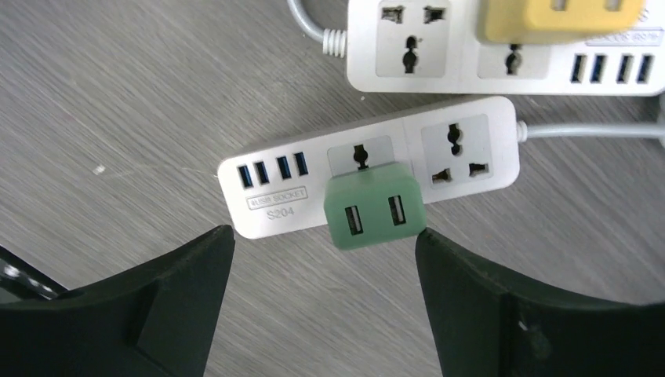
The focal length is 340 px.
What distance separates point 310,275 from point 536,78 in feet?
0.577

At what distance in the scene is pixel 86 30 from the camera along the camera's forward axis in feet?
0.624

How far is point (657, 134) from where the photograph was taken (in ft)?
0.625

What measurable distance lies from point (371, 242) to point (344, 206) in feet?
0.062

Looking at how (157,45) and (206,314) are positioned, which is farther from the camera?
(157,45)

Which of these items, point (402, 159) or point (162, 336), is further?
point (402, 159)

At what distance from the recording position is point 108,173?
0.711ft

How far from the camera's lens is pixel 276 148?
7.05 inches

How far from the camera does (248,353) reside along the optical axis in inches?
10.19

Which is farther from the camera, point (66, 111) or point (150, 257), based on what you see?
point (150, 257)

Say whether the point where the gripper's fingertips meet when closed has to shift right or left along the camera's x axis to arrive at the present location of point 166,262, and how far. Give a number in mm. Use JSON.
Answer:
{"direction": "left", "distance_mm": 45}

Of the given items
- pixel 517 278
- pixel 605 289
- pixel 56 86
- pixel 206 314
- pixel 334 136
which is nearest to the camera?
pixel 517 278

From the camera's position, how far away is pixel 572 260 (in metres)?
0.227

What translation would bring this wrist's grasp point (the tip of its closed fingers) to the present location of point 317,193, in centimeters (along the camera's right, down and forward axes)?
(-0.3, -1.7, 3.5)

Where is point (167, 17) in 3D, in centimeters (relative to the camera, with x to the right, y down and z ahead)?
(-9.0, -9.7, 18.7)

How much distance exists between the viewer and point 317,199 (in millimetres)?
185

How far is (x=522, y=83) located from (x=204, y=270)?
16.6 cm

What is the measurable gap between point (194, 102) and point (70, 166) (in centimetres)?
9.5

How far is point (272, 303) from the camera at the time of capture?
24.4 centimetres

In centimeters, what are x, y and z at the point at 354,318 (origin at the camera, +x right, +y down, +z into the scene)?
(1.9, 9.1, 24.6)

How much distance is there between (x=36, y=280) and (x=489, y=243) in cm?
32.1

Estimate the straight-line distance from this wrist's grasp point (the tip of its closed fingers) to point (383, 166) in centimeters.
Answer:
5.3

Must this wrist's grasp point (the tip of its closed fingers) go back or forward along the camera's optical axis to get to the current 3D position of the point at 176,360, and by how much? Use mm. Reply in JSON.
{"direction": "back", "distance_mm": 54}

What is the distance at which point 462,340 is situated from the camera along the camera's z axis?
97 mm

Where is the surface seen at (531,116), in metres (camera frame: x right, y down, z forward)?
(0.119, -0.045, 0.198)

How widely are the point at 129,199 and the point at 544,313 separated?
0.771 ft

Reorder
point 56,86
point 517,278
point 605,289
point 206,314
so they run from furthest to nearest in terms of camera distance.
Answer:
point 605,289, point 56,86, point 206,314, point 517,278
